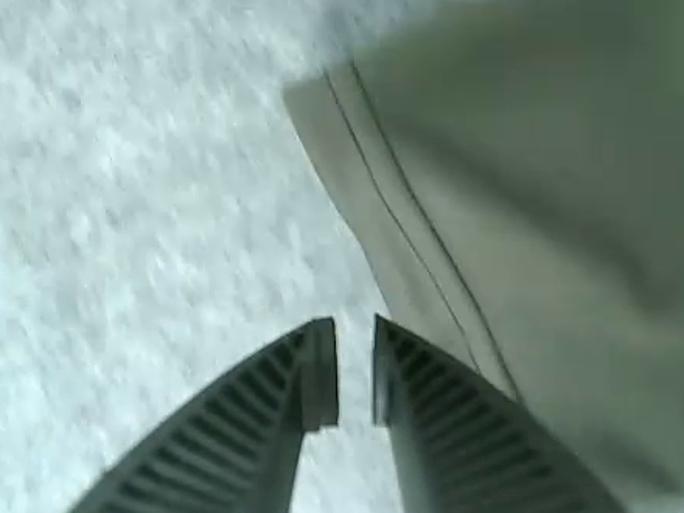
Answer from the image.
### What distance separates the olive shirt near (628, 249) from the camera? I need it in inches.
approx. 7.5 inches

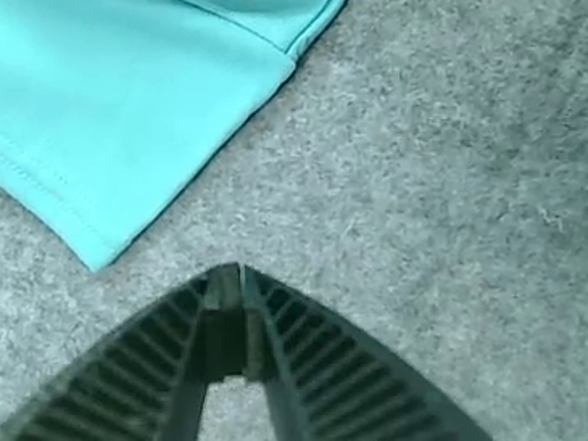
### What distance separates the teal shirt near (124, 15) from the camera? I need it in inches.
approx. 9.5 inches

